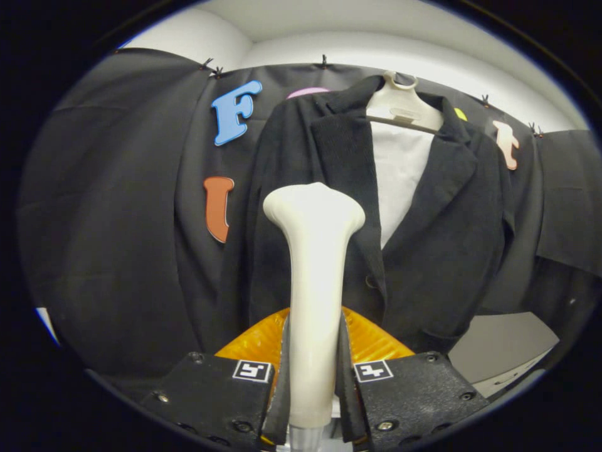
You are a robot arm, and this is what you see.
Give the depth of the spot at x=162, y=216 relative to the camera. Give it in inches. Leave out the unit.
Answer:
27.2
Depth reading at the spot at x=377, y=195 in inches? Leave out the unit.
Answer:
8.7
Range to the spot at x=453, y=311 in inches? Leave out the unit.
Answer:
7.8
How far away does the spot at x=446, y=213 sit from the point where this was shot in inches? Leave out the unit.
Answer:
8.1
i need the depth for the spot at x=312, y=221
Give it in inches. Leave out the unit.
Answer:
5.3
